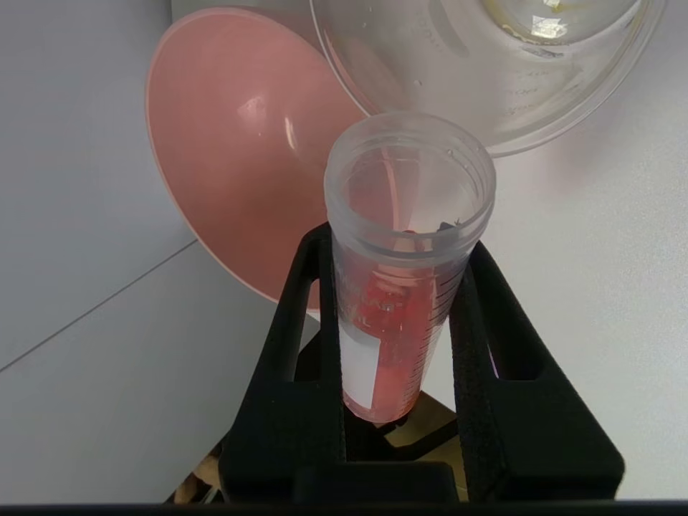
farther from camera: point (226, 466) or point (512, 235)?

point (512, 235)

Find the distance between point (527, 178) and the camera. Use centimeters.

22.8

What is the distance between point (558, 451) and point (233, 165), measured point to point in centimeters?

25.1

How far does the camera sit from point (541, 79) in centimeters?

20.0

Let me check the distance from point (512, 235) to point (541, 79). Use centimeters.

8.3

From where this photo was taken, how far away is point (558, 451) in centimeters?

6.5

